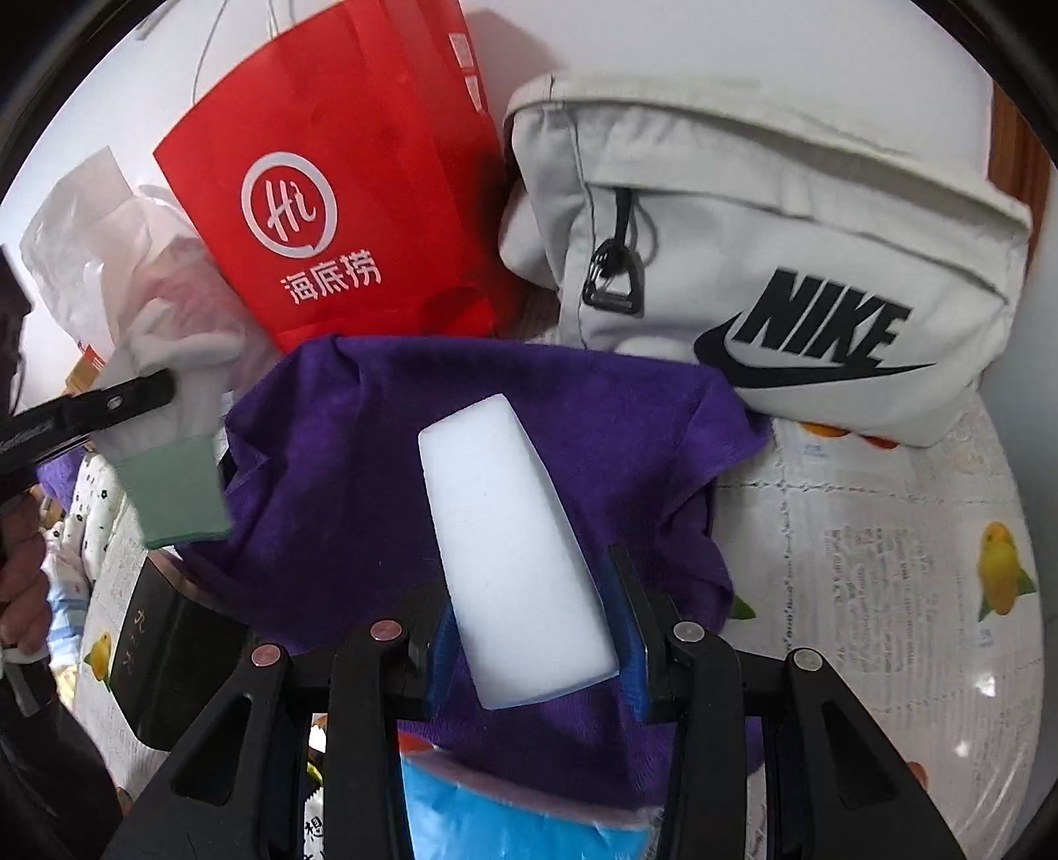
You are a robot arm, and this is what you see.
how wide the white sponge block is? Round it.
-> 0.04 m
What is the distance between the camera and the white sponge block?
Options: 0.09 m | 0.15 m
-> 0.09 m
